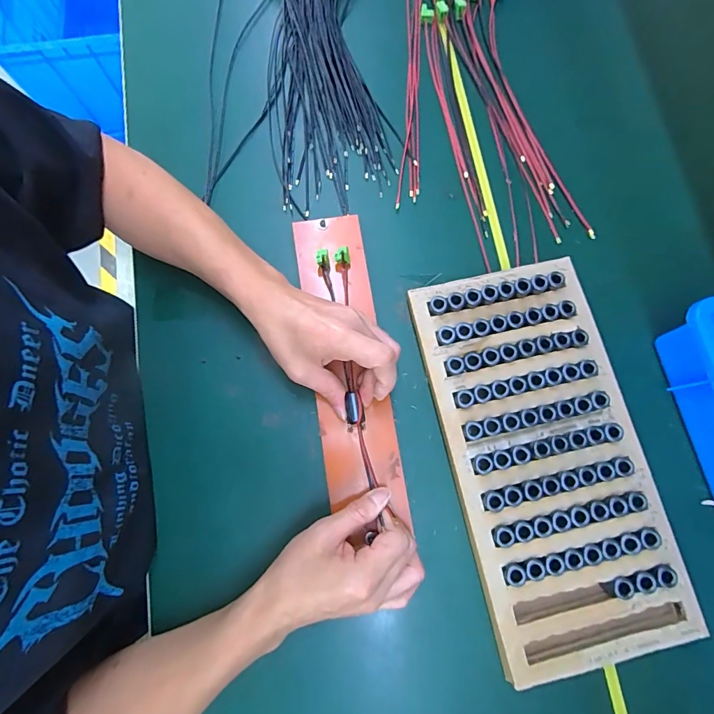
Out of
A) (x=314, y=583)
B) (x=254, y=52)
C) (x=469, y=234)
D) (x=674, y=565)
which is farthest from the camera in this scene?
(x=254, y=52)

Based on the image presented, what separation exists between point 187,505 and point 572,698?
1.254ft

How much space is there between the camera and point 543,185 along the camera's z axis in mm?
464

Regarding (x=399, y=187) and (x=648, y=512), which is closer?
(x=648, y=512)

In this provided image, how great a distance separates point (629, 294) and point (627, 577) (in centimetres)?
29.3

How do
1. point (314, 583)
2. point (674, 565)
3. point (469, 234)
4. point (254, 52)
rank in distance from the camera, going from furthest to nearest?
point (254, 52), point (469, 234), point (674, 565), point (314, 583)

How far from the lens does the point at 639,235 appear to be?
0.467 meters

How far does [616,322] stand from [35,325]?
20.61 inches

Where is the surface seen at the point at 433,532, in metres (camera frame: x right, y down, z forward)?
(0.072, 0.165, 0.374)

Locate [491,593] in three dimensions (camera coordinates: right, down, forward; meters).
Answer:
(0.116, 0.203, 0.341)

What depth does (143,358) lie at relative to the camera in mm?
415

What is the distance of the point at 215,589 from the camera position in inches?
13.81

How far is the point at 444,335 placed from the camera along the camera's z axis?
1.279 feet

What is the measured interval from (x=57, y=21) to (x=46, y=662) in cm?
131.3

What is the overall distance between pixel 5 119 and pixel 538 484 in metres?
0.506

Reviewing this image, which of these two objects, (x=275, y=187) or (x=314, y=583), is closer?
(x=314, y=583)

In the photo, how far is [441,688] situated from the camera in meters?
0.345

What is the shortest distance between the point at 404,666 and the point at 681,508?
0.998 ft

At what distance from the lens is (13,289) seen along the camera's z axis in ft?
0.831

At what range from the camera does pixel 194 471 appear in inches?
15.41

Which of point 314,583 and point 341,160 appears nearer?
point 314,583

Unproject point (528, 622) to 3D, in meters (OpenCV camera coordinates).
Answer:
(0.146, 0.226, 0.336)

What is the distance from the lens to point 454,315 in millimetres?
404
